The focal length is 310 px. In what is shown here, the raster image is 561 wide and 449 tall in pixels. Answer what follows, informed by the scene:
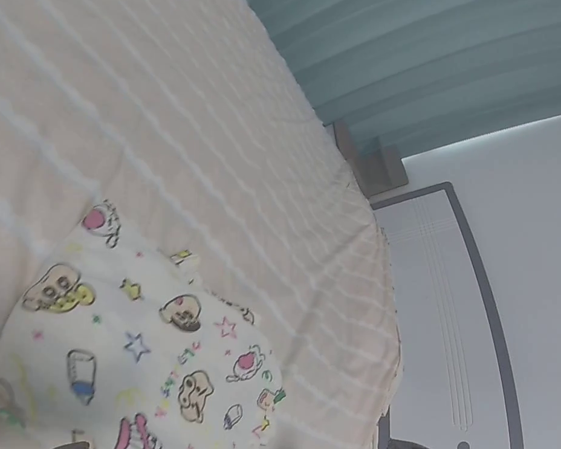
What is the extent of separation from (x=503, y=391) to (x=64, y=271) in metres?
1.186

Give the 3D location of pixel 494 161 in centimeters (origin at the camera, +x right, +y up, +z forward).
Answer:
(111.0, 37.0, 151.6)

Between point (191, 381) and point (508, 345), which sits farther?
point (508, 345)

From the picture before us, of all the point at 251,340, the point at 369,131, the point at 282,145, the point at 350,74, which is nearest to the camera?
the point at 251,340

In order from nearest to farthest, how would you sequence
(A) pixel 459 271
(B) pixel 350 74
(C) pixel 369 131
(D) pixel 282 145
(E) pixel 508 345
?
(D) pixel 282 145 < (E) pixel 508 345 < (A) pixel 459 271 < (B) pixel 350 74 < (C) pixel 369 131

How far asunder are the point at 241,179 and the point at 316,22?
1180 millimetres

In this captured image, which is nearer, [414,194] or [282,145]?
[282,145]

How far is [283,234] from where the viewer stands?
624mm

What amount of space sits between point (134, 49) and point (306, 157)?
2.113 feet

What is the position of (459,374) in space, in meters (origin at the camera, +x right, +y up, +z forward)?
(0.626, -0.474, 0.921)

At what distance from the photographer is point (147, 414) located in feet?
0.639

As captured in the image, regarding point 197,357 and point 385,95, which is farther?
point 385,95

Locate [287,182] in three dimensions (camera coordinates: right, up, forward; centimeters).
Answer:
(1.6, 9.7, 74.2)

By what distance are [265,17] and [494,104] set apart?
4.125 ft

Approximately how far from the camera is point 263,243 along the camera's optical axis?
21.18 inches

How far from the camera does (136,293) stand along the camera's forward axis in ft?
0.752

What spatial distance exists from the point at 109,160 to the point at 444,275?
4.174 ft

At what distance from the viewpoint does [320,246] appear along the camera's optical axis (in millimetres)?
798

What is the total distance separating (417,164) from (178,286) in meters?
1.775

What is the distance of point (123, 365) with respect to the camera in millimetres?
194

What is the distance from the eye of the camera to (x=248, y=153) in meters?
0.606

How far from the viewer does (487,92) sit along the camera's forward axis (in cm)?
151.4

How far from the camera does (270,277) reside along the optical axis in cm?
52.3
